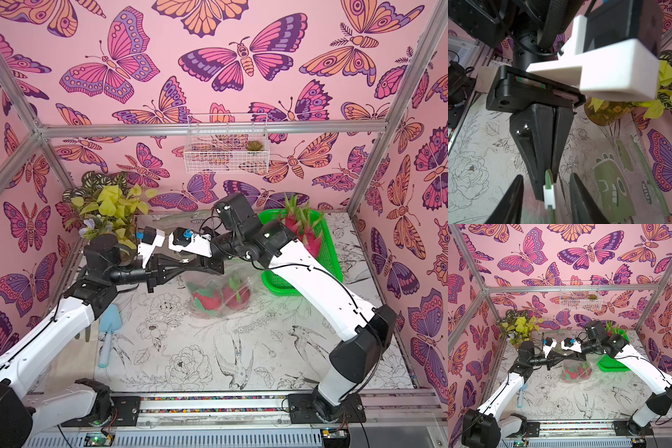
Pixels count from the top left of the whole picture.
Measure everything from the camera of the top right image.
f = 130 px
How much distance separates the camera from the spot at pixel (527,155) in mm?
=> 130 mm
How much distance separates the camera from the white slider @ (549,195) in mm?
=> 99 mm
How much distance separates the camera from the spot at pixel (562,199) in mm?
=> 387 mm
